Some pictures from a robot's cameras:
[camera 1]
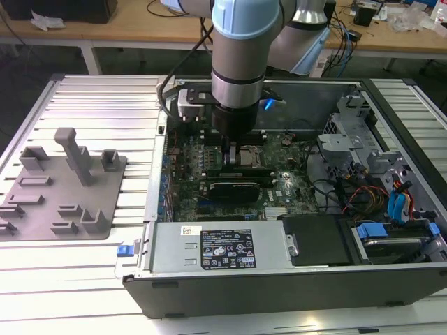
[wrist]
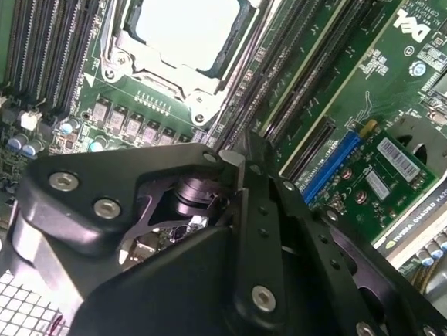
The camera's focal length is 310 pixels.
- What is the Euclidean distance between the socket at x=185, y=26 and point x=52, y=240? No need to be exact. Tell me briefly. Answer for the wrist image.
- My estimate is 0.12 m.
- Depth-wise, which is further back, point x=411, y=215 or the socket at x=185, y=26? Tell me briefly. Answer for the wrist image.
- It's the socket at x=185, y=26.
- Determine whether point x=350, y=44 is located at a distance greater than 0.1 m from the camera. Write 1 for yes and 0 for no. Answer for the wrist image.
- 1
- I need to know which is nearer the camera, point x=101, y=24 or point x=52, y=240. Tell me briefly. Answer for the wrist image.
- Point x=52, y=240 is closest.
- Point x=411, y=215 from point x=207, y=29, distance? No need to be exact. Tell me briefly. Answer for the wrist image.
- Roughly 0.13 m.
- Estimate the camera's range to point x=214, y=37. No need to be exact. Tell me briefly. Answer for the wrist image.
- About 0.15 m from the camera.
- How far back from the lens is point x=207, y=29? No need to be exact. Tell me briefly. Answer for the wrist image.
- Roughly 0.15 m from the viewpoint.
